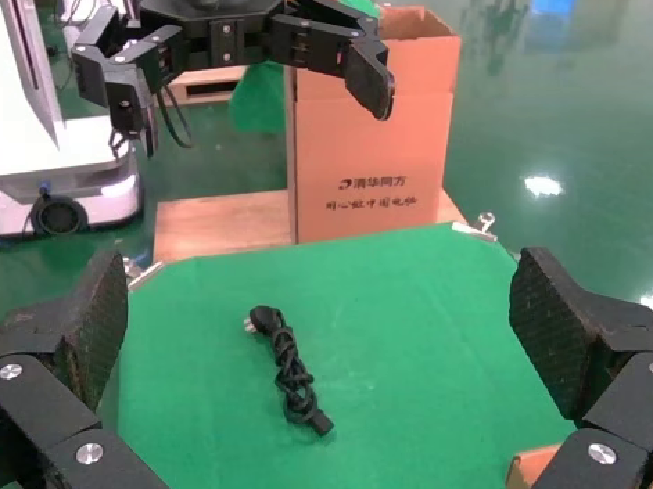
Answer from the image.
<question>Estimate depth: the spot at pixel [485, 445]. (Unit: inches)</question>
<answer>About 24.9 in from the camera.</answer>
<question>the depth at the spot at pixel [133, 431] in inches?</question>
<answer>Depth: 24.6 in.</answer>
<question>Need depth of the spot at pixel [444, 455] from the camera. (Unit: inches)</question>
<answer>Approximately 24.3 in.</answer>
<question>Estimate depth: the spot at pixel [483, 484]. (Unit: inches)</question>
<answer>Estimated at 23.4 in.</answer>
